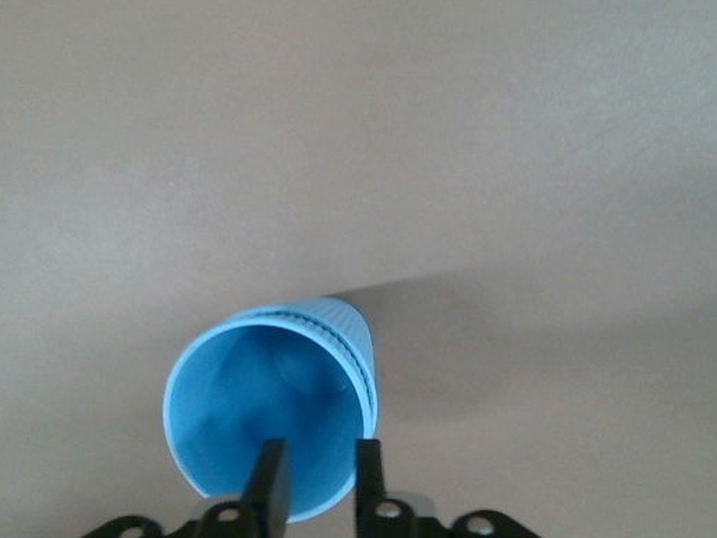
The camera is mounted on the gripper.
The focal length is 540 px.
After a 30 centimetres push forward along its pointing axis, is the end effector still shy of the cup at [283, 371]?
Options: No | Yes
No
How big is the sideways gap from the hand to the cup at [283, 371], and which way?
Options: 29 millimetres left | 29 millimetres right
29 millimetres left
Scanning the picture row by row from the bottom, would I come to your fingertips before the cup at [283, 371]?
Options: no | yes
yes
